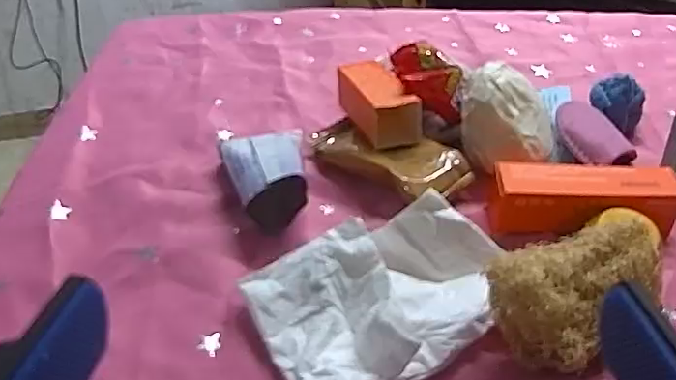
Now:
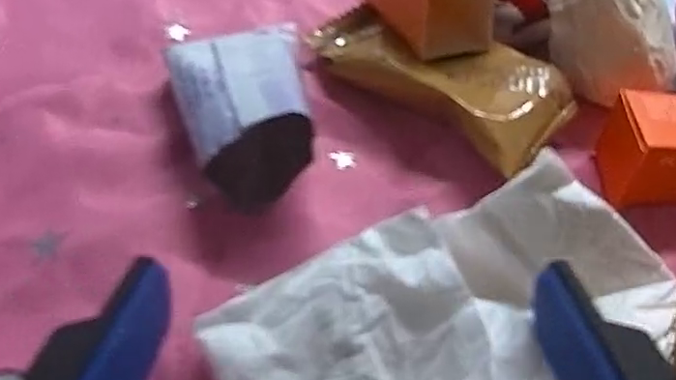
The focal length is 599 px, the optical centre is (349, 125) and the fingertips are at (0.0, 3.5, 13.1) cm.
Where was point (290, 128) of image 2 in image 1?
[294, 184]
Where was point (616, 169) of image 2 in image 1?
[493, 209]
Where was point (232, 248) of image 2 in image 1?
[260, 252]
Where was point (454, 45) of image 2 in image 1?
[395, 141]
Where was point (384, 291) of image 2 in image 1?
[337, 257]
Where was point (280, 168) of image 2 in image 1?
[288, 210]
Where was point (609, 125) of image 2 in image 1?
[492, 184]
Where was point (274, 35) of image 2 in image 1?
[287, 136]
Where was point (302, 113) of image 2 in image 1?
[300, 175]
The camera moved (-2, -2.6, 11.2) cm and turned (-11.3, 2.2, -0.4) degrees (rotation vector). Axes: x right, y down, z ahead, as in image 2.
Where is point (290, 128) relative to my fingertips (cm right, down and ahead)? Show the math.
Match in image 1: (294, 184)
Lens distortion: small
Without the rotation = (294, 184) rotated by (11.3, -2.2, 0.4) degrees = (271, 65)
Shift in y = 65 - 128 = -63 px
Pixels from centre = 65 - 125 = -60 px
Depth = (focal length × move down - pixels from centre × move ahead) / shift = (599 × (-2.6) - (-60) × 11.2) / (-63) = (-1557.4 - (-672)) / (-63) = -885.4 / (-63) = 14.1 cm
Right of the camera = (x - centre x) × depth / focal length = (290 - 349) × 14.1 / 599 = -1.4 cm
Down from the camera = (y - centre y) × depth / focal length = (128 - 125) × 14.1 / 599 = 0.1 cm
From the fingertips = (right, down, depth) - fingertips = (-1.4, 0.1, 14.1) - (0.0, 3.5, 13.1) = (-1.4, -3.4, 1.0) cm
Between the fingers? no
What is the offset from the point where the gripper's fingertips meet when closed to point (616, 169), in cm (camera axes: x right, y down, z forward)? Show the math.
Match in image 1: (493, 209)
Lens distortion: too large to triangulate
Depth ≈ 15.5 cm
Right of the camera ≈ 7.4 cm
Down from the camera ≈ 1.2 cm
From the fingertips = (right, down, depth) - fingertips = (7.4, 1.2, 15.5) - (0.0, 3.5, 13.1) = (7.4, -2.3, 2.4) cm
Between the fingers? no
